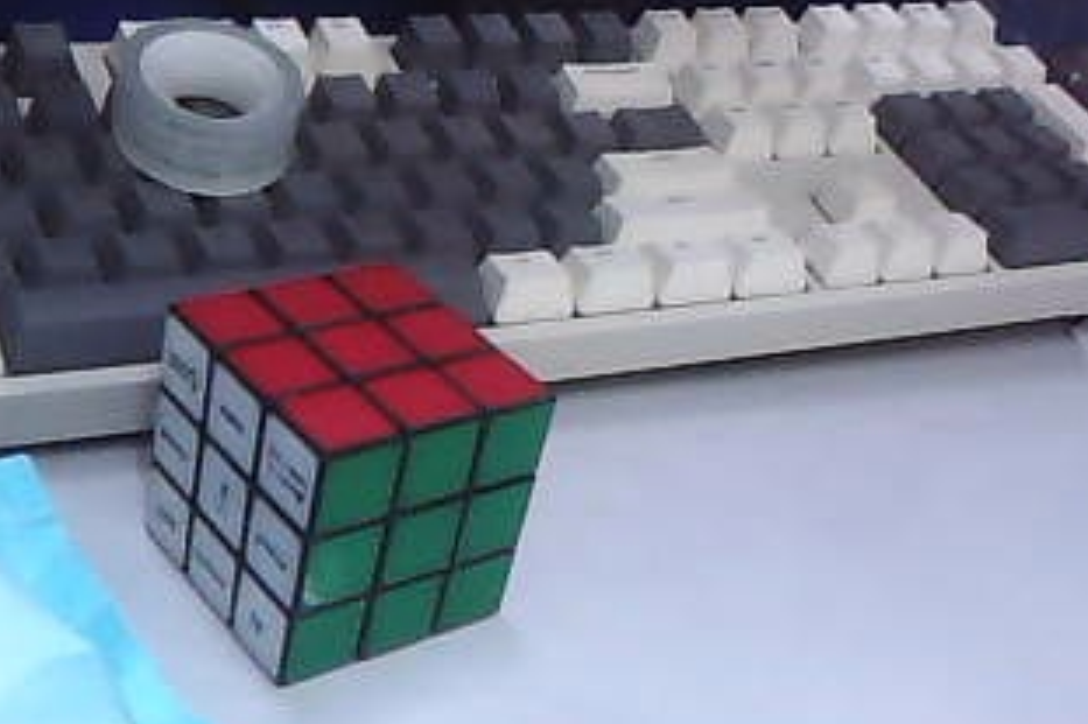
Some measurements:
Does the tape roll located at (208, 96) have a width larger than 4 in? (yes/no) Answer: no
What's the z-distance of the tape roll located at (208, 96) from the camera? Measure in inches. Roughly is fine. Answer: about 16 in
